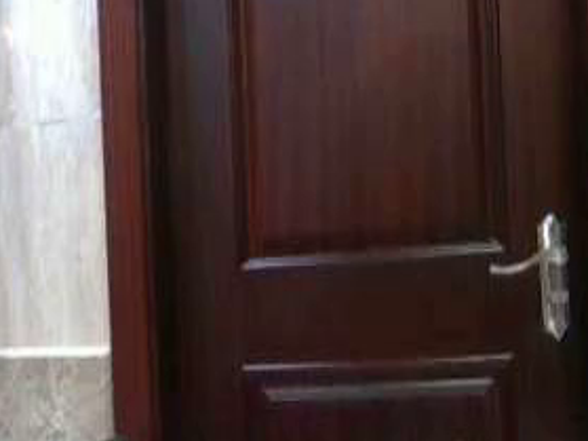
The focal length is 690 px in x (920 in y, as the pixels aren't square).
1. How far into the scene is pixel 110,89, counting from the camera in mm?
1101 mm
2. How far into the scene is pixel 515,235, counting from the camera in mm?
1116 mm
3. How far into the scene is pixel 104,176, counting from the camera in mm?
1099 mm
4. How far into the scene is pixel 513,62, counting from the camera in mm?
1121 mm
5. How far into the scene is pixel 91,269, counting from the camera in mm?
1122 mm
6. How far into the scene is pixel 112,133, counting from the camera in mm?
1098 mm
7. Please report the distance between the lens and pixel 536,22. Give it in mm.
1116 mm
